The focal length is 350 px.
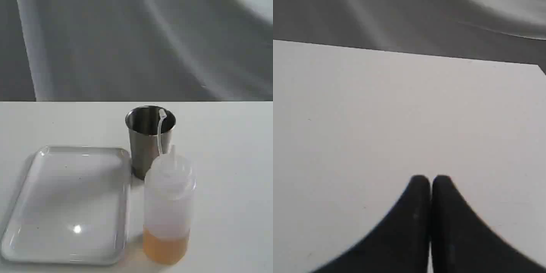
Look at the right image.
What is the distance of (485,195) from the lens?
39.1 cm

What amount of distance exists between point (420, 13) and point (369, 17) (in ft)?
0.404

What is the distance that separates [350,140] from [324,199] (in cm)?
10.3

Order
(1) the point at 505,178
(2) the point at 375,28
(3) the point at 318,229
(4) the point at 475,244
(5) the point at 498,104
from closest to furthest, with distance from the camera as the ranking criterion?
(4) the point at 475,244 → (3) the point at 318,229 → (1) the point at 505,178 → (5) the point at 498,104 → (2) the point at 375,28

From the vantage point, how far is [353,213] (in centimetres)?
34.2

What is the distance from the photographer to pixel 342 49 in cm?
66.6

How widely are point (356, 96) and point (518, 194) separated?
27.5cm

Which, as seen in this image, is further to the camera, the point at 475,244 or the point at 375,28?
the point at 375,28

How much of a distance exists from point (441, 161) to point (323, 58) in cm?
31.8

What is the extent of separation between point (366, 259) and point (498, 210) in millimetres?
323

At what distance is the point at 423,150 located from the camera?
0.441 meters

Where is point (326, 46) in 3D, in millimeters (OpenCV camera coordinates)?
(-156, -171, 663)

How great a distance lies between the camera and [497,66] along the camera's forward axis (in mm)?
721

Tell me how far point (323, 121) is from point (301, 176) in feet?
0.346

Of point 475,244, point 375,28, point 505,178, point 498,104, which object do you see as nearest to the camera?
point 475,244

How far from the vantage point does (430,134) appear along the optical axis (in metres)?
0.474

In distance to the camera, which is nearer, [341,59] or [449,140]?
[449,140]

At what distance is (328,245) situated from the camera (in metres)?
0.309

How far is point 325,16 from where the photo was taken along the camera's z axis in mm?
855

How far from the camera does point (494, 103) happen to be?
22.69 inches

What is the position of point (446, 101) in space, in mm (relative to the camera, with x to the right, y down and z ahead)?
(61, -57, 558)

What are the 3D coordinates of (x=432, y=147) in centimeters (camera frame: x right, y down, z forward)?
(2.9, 1.5, 44.9)
